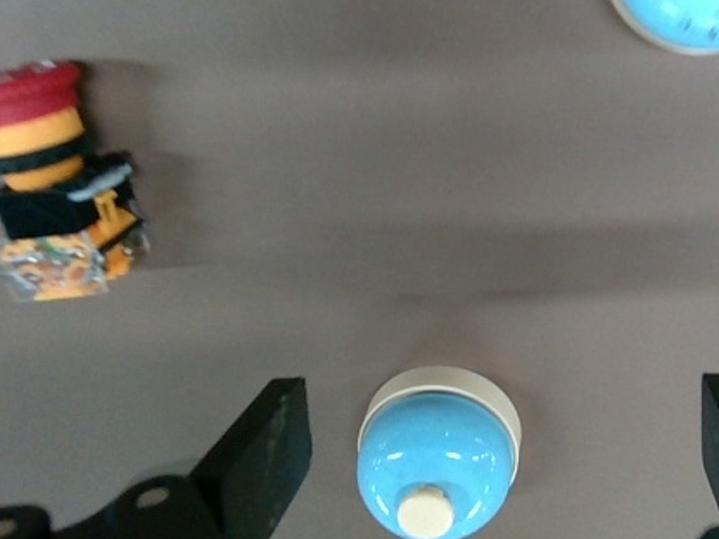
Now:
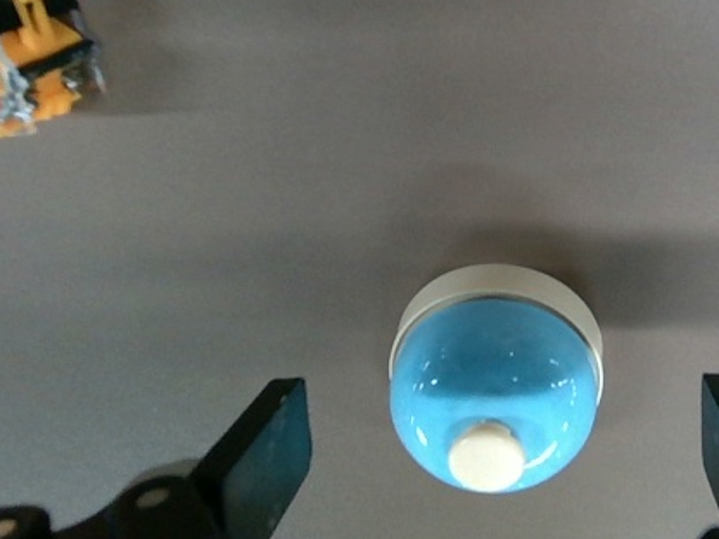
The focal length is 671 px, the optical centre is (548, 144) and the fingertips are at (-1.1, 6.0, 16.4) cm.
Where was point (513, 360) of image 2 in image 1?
[447, 438]
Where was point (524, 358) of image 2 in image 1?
[455, 437]
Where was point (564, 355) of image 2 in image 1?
[485, 434]
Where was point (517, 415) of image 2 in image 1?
[448, 481]
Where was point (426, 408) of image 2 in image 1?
[382, 476]
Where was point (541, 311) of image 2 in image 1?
[468, 401]
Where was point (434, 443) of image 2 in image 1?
[387, 503]
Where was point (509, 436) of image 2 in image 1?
[442, 497]
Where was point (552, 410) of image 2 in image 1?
[475, 476]
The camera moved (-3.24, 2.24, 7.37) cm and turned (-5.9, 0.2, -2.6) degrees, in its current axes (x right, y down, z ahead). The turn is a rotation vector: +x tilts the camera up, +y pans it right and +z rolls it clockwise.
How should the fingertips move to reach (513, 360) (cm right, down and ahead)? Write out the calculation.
In image 1: (447, 438)
Lens distortion: small
Without the rotation = (447, 438) rotated by (5.9, -0.2, 2.6) degrees = (437, 354)
Disparity in x = 437 - 513 = -76 px
Pixels from centre = 437 - 548 = -111 px
Depth = (focal length * move right - pixels from centre * move ahead) / disparity = (671 * (-3.24) - (-111) * 7.37) / (-76) = (-2174.04 - (-818.07)) / (-76) = -1355.97 / (-76) = 17.8 cm
Right of the camera = (x - centre x) * depth / focal length = (513 - 548) * 17.8 / 671 = -0.9 cm
Down from the camera = (y - centre y) * depth / focal length = (360 - 144) * 17.8 / 671 = 5.7 cm
Offset = (right, down, depth) - fingertips = (-0.9, 5.7, 17.8) - (-1.1, 6.0, 16.4) = (0.2, -0.3, 1.4) cm
Between the fingers? maybe
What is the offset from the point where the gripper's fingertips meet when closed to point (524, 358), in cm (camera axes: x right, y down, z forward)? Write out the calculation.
In image 1: (455, 437)
Lens distortion: small
Without the rotation = (455, 437) rotated by (5.9, -0.2, 2.6) degrees = (445, 354)
Disparity in x = 445 - 524 = -79 px
Pixels from centre = 445 - 548 = -103 px
Depth = (focal length * move right - pixels from centre * move ahead) / disparity = (671 * (-3.24) - (-103) * 7.37) / (-79) = (-2174.04 - (-759.11)) / (-79) = -1414.93 / (-79) = 17.9 cm
Right of the camera = (x - centre x) * depth / focal length = (524 - 548) * 17.9 / 671 = -0.6 cm
Down from the camera = (y - centre y) * depth / focal length = (358 - 144) * 17.9 / 671 = 5.7 cm
Offset = (right, down, depth) - fingertips = (-0.6, 5.7, 17.9) - (-1.1, 6.0, 16.4) = (0.5, -0.3, 1.5) cm
Between the fingers? maybe
